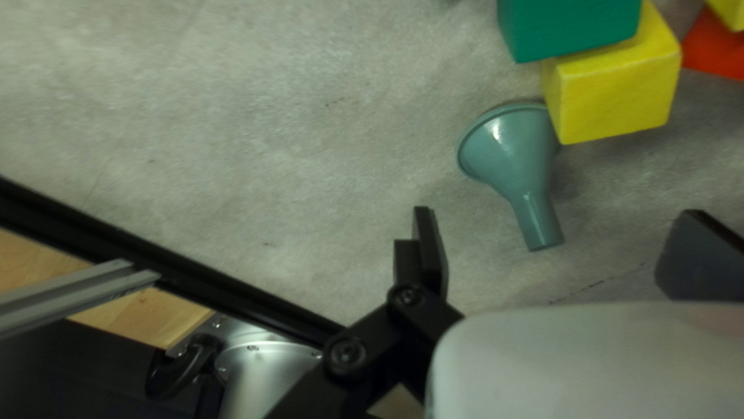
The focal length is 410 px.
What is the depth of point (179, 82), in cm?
19.3
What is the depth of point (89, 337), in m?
0.526
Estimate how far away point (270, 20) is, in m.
0.172
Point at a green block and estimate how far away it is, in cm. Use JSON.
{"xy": [551, 28], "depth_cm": 14.1}
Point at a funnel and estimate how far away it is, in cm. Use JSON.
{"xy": [510, 146], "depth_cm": 19.5}
